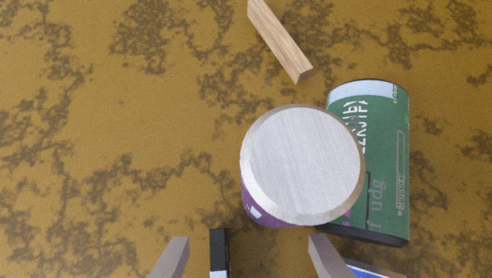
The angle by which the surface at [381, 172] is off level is 1 degree.
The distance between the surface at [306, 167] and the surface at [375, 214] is 0.091 m.
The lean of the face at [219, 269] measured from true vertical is 90 degrees.
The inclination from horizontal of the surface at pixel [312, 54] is 0 degrees.
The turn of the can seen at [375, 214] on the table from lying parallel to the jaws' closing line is 76 degrees.
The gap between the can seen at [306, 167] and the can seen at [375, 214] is 0.005 m.
